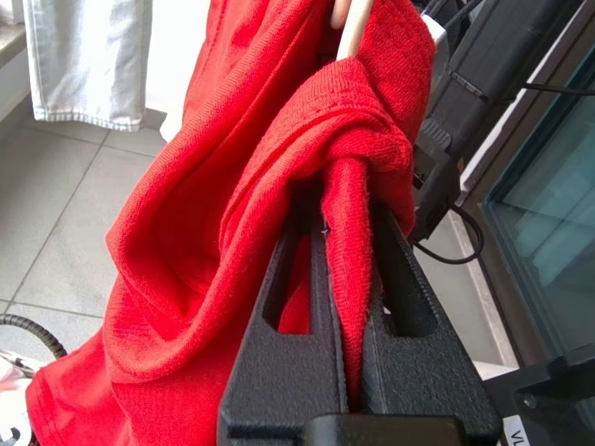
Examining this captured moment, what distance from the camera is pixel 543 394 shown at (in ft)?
0.876

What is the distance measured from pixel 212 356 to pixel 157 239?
0.116 feet

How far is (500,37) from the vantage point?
0.396 m

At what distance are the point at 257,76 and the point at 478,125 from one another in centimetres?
37.1

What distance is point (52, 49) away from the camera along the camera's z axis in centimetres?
69.8

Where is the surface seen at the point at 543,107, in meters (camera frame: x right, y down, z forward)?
(0.771, -0.365, 1.459)

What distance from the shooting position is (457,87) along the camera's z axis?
0.436 m

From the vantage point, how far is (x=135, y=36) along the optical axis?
26.82 inches

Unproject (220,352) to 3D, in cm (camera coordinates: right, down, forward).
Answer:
(-2.1, 3.4, 12.5)

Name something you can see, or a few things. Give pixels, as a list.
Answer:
- label (518,433)

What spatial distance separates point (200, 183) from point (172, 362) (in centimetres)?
4.8

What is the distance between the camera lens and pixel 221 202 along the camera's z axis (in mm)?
131

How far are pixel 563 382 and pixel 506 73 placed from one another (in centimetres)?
26.3

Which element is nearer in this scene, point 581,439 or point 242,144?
point 242,144

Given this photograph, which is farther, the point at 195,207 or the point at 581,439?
the point at 581,439

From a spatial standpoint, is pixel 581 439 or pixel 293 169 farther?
pixel 581 439

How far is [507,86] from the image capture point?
0.411 metres

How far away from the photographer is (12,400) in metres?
0.516
